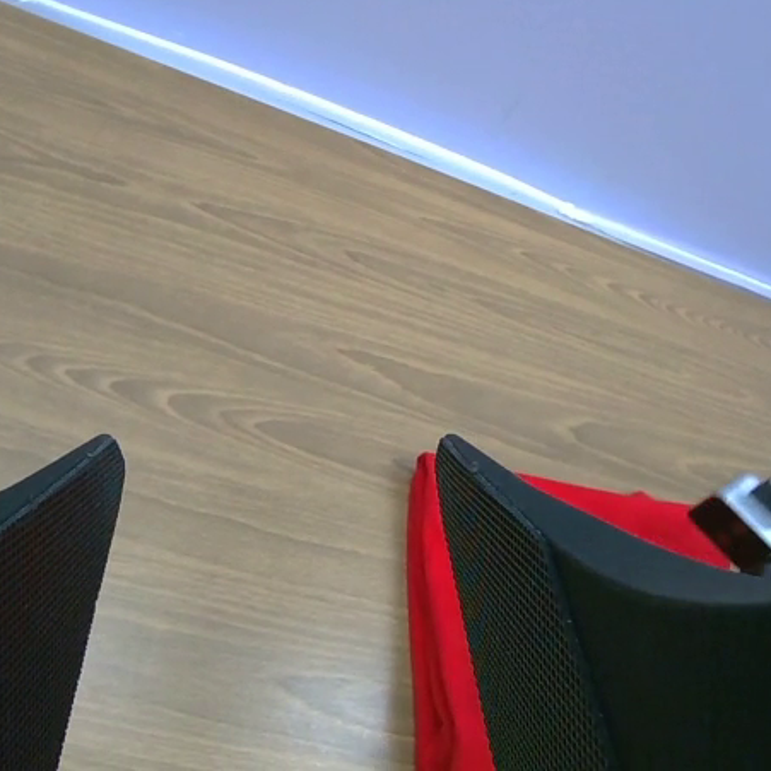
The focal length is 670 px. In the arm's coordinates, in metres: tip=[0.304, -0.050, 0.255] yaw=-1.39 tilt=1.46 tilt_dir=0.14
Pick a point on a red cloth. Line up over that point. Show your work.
Red cloth: pixel (453, 741)
Where the gripper would land: (141, 652)
Error right in the picture ≈ 0.160 m
Error up in the picture ≈ -0.039 m
Picture right, in the arm's axes = (cos(yaw), sin(yaw)) = (cos(-1.39), sin(-1.39)) = (0.180, -0.984)
Picture up, in the arm's axes = (-sin(yaw), cos(yaw)) = (0.984, 0.180)
Move = error right · picture right + error up · picture up = 0.160 · (0.180, -0.984) + (-0.039) · (0.984, 0.180) = (-0.010, -0.164) m
Target = tip + move = (0.304, -0.050) + (-0.010, -0.164) = (0.294, -0.214) m
Length of the move = √((-0.010)² + (-0.164)²) = 0.164 m
Lined up to begin with (within 0.02 m)? 0.164 ≥ 0.02, so no
